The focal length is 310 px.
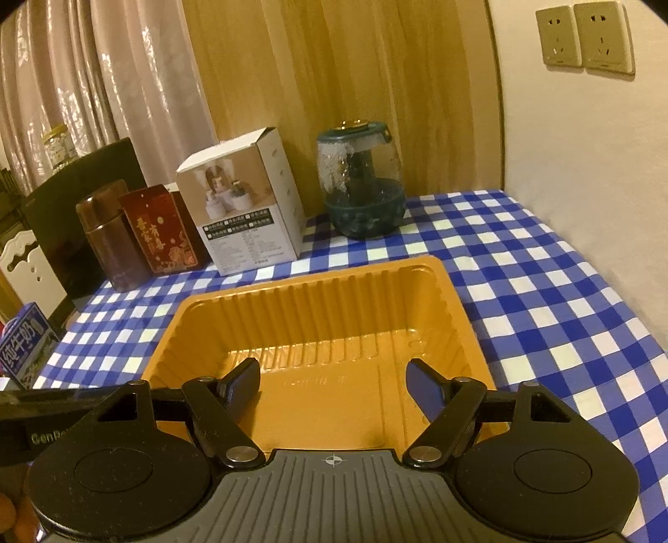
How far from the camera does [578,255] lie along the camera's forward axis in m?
0.323

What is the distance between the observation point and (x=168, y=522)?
3.3 cm

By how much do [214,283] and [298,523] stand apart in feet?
1.505

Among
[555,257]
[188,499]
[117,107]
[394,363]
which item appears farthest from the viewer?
[117,107]

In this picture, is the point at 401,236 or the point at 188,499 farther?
the point at 401,236

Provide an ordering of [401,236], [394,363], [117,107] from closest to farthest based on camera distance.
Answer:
[394,363] → [401,236] → [117,107]

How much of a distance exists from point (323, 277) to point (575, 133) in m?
0.374

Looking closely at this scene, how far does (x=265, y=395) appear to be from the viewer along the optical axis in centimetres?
27.7

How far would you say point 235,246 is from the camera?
0.444m

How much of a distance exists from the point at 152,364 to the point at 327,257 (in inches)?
10.98

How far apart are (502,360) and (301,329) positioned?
0.646ft

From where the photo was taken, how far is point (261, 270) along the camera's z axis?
457 mm

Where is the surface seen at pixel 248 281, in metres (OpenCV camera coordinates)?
(-0.124, -0.010, 0.443)

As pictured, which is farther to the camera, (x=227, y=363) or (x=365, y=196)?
(x=365, y=196)

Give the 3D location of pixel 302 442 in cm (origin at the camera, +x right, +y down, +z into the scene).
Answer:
(-2.6, 12.4, 23.1)

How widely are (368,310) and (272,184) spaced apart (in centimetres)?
21.6

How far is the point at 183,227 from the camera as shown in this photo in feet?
1.505

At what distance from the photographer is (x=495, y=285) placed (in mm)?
327

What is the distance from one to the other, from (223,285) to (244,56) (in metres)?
0.375

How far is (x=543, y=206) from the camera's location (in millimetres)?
406

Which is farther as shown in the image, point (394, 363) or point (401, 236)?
point (401, 236)

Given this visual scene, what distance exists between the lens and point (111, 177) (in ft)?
2.229

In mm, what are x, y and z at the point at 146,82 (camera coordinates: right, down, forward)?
(-868, -954, 1013)
